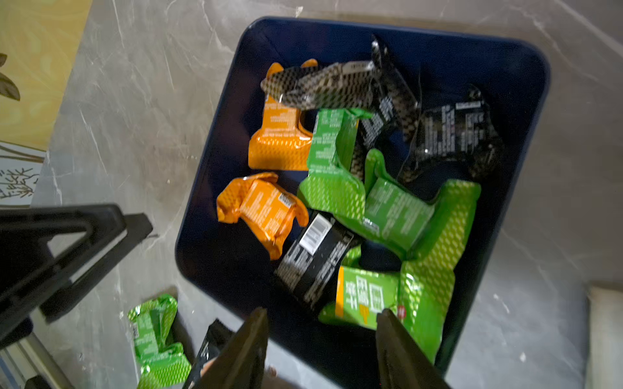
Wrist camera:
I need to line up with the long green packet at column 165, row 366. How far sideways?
6.1 in left
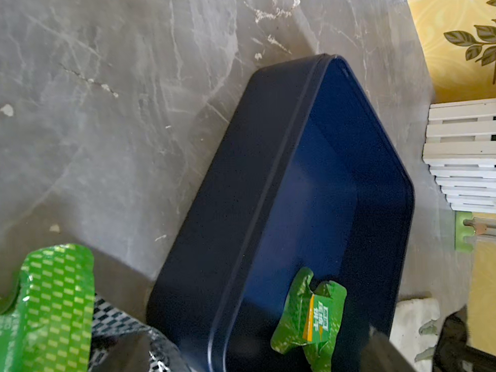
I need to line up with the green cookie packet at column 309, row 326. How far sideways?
1.8 in right
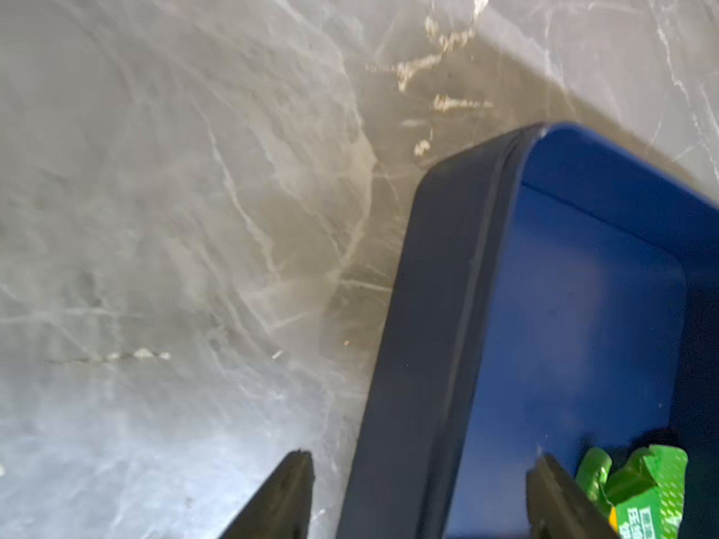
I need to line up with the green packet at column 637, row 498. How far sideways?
4.1 in right
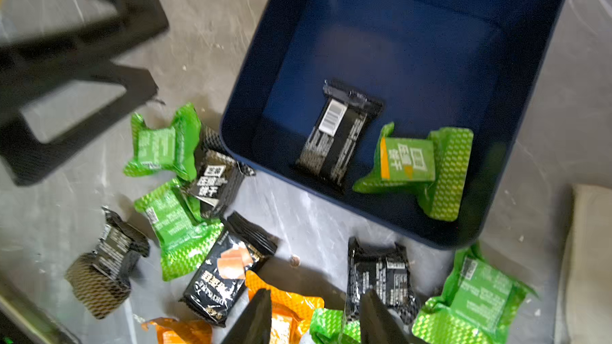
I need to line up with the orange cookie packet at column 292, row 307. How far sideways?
0.6 in left
